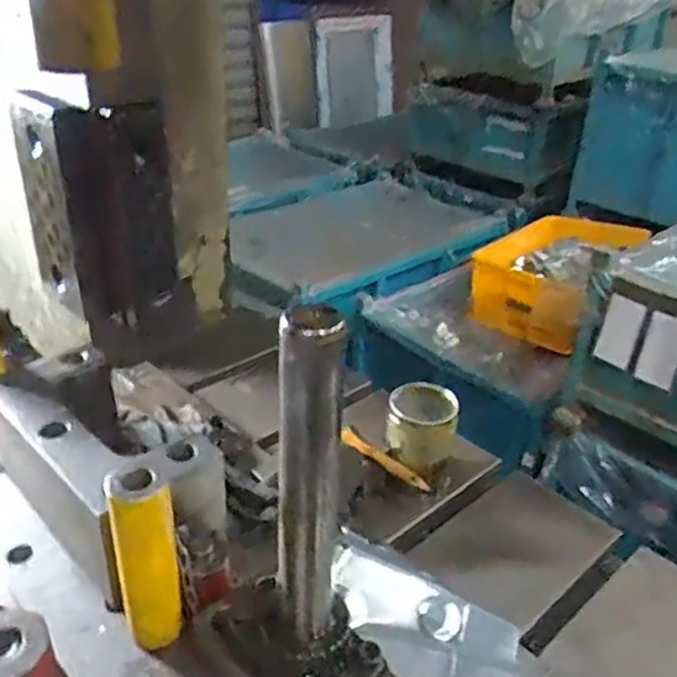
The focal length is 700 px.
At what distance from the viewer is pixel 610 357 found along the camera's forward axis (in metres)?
1.617

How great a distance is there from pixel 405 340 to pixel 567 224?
2.232 feet

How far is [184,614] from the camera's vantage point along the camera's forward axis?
19.79 inches

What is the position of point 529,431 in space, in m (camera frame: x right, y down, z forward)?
(0.522, 0.255, 1.905)

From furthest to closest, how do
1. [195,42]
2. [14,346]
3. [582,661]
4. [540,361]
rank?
[540,361] → [195,42] → [14,346] → [582,661]

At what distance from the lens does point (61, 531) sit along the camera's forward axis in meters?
0.577

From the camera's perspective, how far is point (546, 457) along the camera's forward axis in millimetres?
1750

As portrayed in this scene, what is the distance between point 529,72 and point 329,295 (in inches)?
51.07

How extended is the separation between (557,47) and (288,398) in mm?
2653

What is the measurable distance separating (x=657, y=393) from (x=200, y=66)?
1.183 metres

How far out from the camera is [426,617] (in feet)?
2.037

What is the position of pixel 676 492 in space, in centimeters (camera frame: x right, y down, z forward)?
(74.5, 33.9, 153.6)

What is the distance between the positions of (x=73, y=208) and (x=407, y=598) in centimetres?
43.3

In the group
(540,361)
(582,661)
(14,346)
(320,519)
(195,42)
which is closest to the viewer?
(320,519)

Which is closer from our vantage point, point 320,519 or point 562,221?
point 320,519

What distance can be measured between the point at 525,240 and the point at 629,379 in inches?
35.03

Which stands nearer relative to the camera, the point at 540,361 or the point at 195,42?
the point at 195,42

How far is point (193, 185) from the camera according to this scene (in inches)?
40.85

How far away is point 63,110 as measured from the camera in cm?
42.7

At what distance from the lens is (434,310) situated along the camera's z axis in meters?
2.239

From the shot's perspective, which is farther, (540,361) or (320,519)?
(540,361)

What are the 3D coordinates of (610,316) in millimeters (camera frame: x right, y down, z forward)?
(619, -49, 1584)

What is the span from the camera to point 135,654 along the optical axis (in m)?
0.493
